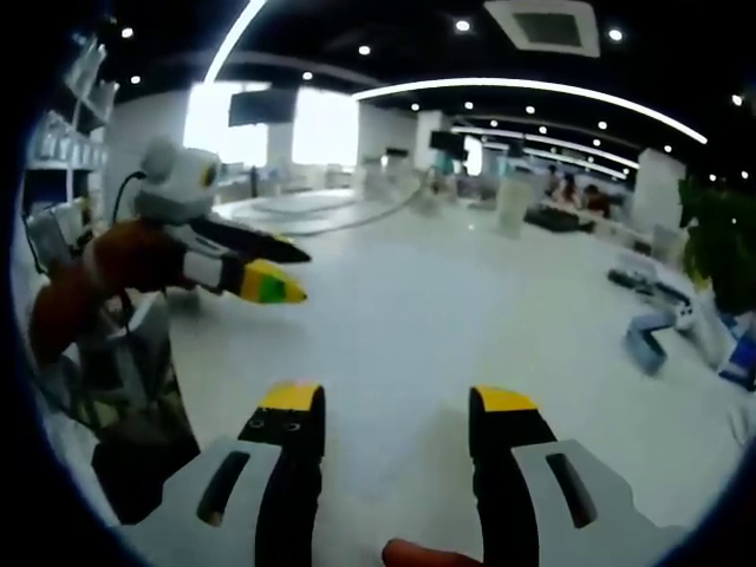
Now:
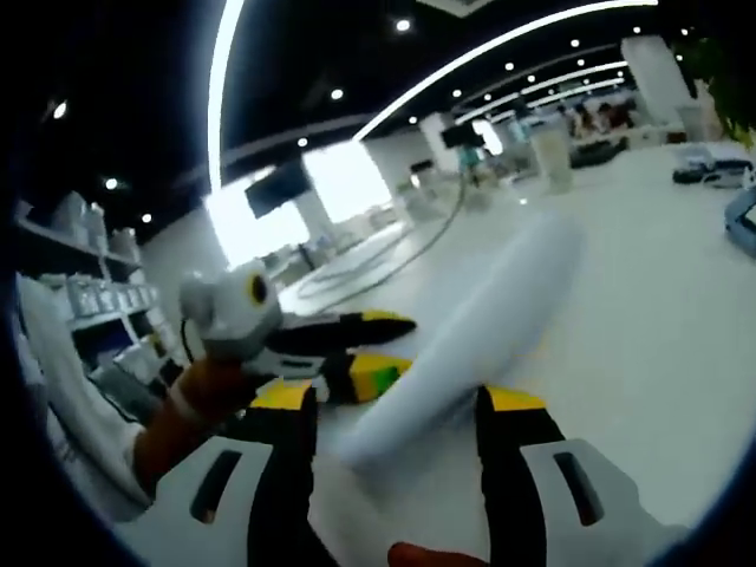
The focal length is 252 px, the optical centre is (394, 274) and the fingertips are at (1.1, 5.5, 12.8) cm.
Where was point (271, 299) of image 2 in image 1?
[212, 190]
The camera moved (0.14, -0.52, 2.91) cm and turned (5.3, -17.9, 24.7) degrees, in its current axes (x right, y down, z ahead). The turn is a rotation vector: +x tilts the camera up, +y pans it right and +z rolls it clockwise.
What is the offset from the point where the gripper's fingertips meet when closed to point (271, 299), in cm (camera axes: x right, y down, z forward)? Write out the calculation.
Match in image 1: (212, 190)
Lens distortion: too large to triangulate
Estimated depth ≈ 19.4 cm
Right of the camera ≈ -10.4 cm
Down from the camera ≈ 2.1 cm
From the fingertips = (right, down, depth) - fingertips = (-10.4, 2.1, 19.4) - (1.1, 5.5, 12.8) = (-11.5, -3.4, 6.6) cm
Between the fingers? no
